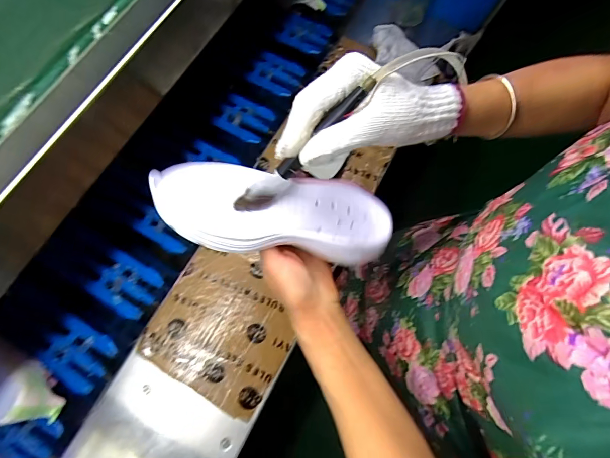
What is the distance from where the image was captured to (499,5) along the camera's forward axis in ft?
2.15

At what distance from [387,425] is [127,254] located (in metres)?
0.55

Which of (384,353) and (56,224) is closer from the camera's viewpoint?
(384,353)

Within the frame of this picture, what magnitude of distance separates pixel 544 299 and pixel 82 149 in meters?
0.72

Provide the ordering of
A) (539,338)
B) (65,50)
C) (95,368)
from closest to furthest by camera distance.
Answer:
(539,338) < (65,50) < (95,368)

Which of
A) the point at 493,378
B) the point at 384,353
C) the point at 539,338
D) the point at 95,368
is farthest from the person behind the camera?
the point at 95,368

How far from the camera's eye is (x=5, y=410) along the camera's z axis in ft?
1.57

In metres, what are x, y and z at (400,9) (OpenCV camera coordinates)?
(0.193, -0.452, 0.714)

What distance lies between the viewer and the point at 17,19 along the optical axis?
0.949ft

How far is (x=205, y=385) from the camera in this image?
0.57 metres

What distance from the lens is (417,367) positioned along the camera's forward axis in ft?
1.28

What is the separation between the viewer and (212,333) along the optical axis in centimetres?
59.9

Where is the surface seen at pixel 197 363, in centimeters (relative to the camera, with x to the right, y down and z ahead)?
(-18.3, 22.3, 58.2)

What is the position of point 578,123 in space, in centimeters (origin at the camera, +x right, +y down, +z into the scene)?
(25.9, -10.3, 35.6)

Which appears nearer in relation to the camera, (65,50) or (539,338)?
(539,338)

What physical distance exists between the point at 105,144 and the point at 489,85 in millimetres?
642

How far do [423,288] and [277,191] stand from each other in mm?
197

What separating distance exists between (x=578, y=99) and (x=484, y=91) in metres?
0.09

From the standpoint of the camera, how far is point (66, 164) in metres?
0.61

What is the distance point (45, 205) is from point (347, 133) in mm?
599

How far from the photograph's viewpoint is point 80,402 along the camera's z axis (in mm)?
583

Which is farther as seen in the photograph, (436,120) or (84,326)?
(84,326)

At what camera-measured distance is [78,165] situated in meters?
0.62
